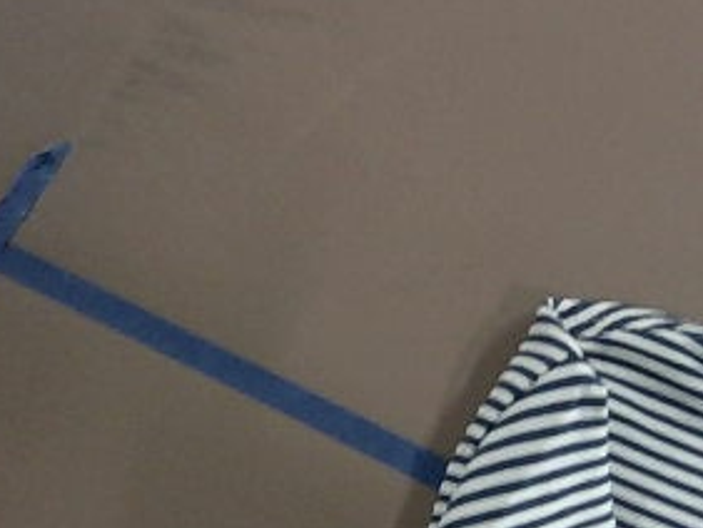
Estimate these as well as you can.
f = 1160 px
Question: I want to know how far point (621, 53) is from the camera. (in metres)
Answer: 0.408 m

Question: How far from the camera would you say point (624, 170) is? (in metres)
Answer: 0.390 m

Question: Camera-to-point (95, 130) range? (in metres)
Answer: 0.379 m

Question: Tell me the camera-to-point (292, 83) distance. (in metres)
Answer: 0.392 m

